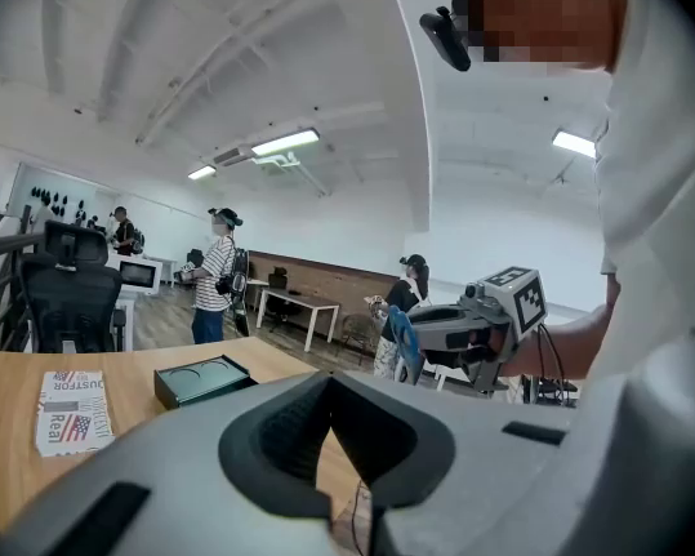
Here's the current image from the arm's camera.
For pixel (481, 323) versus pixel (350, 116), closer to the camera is pixel (481, 323).
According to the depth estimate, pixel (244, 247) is 4.43 meters from the camera.
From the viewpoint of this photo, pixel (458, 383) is 2.60 meters away.
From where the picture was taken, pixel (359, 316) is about 3.24 meters away.
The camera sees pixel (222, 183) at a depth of 4.69 meters.
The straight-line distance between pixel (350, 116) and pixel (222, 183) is 4.54 meters.
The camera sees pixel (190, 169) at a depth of 3.92 meters.
